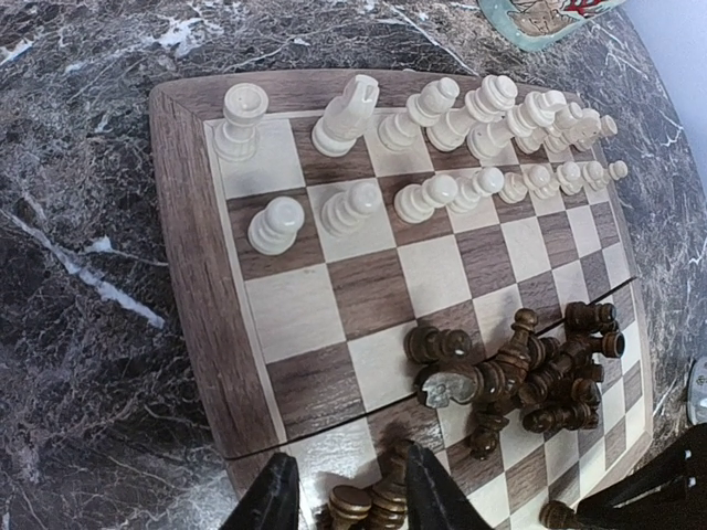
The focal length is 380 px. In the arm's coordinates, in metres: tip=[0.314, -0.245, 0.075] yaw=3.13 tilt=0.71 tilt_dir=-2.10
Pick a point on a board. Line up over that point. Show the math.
Board: at (295, 334)
Going straight down, the gripper lands at: (312, 436)
Offset right in the picture ~ -0.005 m
Offset up in the picture ~ 0.037 m
Picture right, in the arm's axes = (cos(yaw), sin(yaw)) = (cos(3.13), sin(3.13)) = (-1.000, 0.012)
Picture up, in the arm's axes = (-sin(yaw), cos(yaw)) = (-0.012, -1.000)
Move = offset right * picture right + offset up * picture up = -0.005 * (-1.000, 0.012) + 0.037 * (-0.012, -1.000) = (0.005, -0.037) m
Target = tip + move = (0.314, -0.245) + (0.005, -0.037) = (0.319, -0.282) m
Distance to move = sqrt(0.005**2 + (-0.037)**2) = 0.037 m
Already lined up (within 0.02 m)? 0.037 >= 0.02, so no
